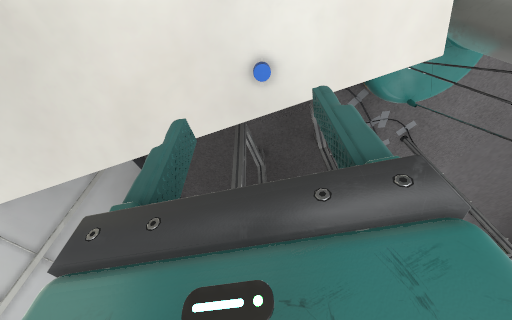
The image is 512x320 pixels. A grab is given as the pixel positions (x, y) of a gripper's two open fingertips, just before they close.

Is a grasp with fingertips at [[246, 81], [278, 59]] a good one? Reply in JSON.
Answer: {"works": true}

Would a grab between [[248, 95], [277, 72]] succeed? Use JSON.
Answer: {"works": false, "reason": "slips"}

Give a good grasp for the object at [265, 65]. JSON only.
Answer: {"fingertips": [[248, 72], [275, 67]]}

